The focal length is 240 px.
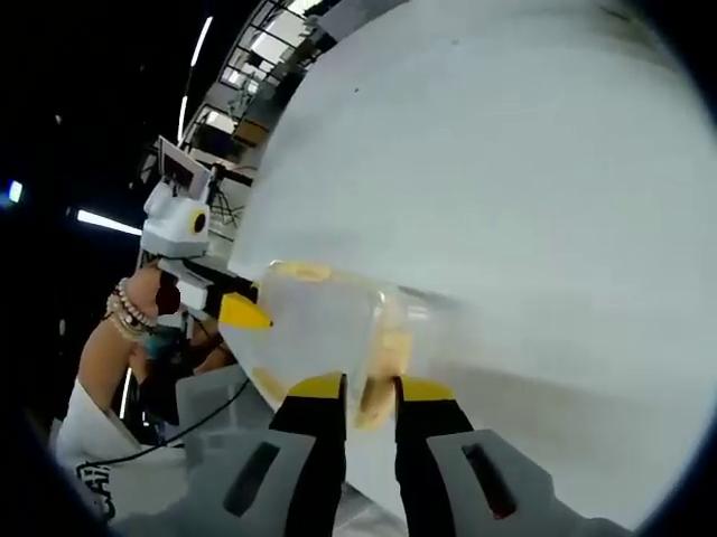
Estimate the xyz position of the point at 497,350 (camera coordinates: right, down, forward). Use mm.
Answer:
(89, 53, 139)

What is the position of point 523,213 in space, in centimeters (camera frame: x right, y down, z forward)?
(11.4, -4.4, 14.3)

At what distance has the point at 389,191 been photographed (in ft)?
0.79

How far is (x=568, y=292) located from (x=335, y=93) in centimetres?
57.4

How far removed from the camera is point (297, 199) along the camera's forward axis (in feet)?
1.30

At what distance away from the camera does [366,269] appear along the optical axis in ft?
0.79

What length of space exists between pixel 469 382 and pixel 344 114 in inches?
17.51

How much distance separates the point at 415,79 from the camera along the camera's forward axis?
0.26 m

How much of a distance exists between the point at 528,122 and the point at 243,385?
24.22 inches

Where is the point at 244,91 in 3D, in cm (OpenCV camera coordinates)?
(-271.2, -401.9, 353.4)

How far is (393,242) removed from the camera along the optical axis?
0.22 metres

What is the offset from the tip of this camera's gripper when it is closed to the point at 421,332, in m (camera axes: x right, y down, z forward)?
(0.032, -0.007, 0.055)

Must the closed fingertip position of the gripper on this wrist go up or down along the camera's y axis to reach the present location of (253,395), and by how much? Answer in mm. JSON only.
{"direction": "down", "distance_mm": 191}

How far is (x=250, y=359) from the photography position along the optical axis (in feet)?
1.37

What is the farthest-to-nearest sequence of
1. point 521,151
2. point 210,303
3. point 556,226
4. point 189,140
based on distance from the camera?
point 189,140 > point 210,303 > point 521,151 > point 556,226

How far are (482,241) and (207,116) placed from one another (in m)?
6.16

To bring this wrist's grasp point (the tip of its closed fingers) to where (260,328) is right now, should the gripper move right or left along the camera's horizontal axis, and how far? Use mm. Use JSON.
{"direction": "left", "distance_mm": 120}

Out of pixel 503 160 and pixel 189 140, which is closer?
pixel 503 160

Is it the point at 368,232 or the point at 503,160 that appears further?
the point at 368,232

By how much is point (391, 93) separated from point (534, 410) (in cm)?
41.2

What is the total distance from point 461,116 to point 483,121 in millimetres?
28

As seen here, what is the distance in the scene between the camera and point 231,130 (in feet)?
12.52

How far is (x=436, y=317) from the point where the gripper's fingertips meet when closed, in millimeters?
68

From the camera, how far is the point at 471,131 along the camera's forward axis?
18.3cm

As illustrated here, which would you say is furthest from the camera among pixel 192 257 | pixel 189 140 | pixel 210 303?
pixel 189 140

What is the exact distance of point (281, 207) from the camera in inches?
17.36
